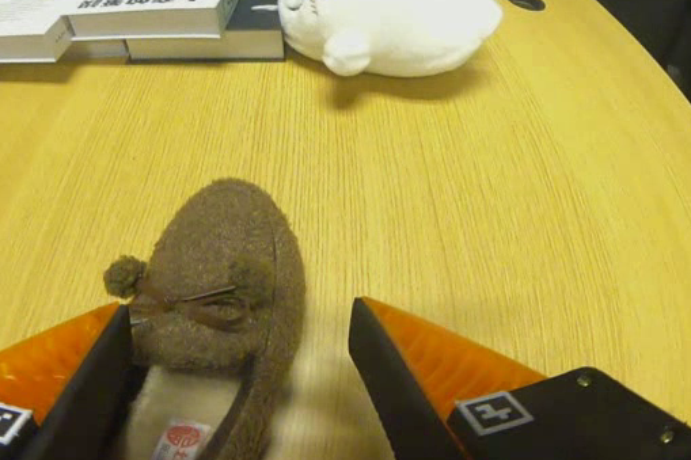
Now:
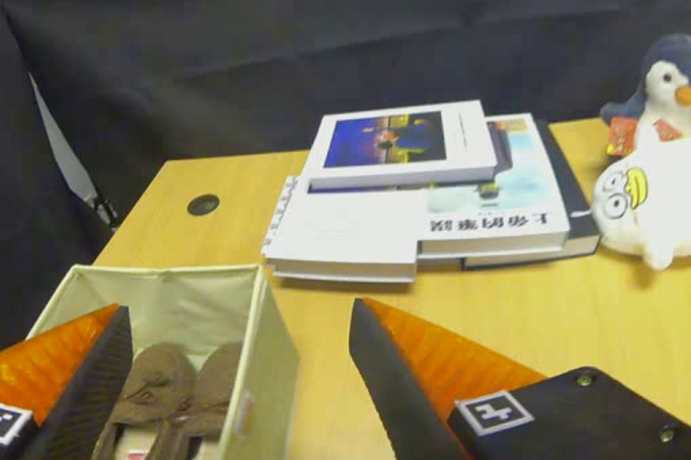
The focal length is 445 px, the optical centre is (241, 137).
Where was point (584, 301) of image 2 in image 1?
[247, 109]
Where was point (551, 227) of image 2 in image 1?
[197, 4]
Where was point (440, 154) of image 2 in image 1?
out of view
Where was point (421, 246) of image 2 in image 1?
[67, 23]
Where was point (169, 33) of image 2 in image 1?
out of view
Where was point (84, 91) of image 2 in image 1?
out of view
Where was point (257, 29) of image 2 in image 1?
out of view
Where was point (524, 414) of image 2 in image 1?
on the gripper
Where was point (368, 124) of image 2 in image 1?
out of view
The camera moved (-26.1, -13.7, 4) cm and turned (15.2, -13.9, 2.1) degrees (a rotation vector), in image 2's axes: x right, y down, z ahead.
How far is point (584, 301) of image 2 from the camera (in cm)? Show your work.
In image 1: (247, 109)
Lens distortion: too large to triangulate
Depth by eye ≈ 33.2 cm
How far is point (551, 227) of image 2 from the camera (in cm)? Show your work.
In image 1: (197, 4)
Lens distortion: too large to triangulate
Depth by eye ≈ 36.7 cm
